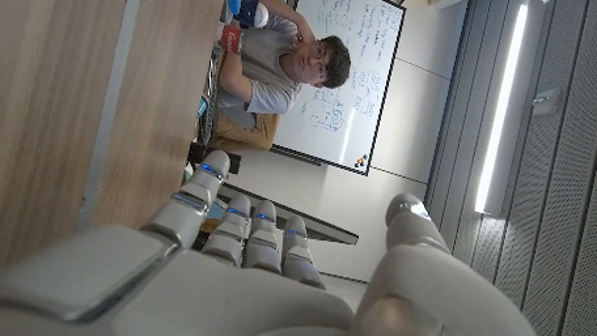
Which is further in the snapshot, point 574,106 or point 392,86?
point 392,86

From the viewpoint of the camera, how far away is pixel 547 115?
146.9cm

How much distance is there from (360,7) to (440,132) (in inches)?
43.04

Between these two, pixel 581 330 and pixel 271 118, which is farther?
pixel 271 118

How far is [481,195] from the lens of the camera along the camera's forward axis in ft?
5.415

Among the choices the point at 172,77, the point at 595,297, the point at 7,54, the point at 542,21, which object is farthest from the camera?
the point at 542,21

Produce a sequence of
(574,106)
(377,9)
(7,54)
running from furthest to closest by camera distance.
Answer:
(377,9) → (574,106) → (7,54)

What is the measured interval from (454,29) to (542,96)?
44.60 inches

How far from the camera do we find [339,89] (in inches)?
81.02

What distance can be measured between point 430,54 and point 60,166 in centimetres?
265.4

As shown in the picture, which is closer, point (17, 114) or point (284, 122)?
point (17, 114)

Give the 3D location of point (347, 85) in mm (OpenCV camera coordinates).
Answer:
(351, -524, 2065)

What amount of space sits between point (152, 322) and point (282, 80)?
1.386 m

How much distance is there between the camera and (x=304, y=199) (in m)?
2.209

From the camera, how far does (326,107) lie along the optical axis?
2044 mm

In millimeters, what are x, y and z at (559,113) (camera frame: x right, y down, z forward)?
(1345, -262, 1411)

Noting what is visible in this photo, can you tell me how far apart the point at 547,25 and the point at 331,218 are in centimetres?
172.9

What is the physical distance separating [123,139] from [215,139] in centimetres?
144.0

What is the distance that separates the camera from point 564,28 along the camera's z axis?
4.969 ft

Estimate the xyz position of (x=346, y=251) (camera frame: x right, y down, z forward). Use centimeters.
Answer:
(38.9, 62.5, 225.3)

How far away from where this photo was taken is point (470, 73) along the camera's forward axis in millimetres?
2184

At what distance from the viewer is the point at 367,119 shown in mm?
2083

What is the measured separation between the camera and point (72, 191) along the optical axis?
0.698ft
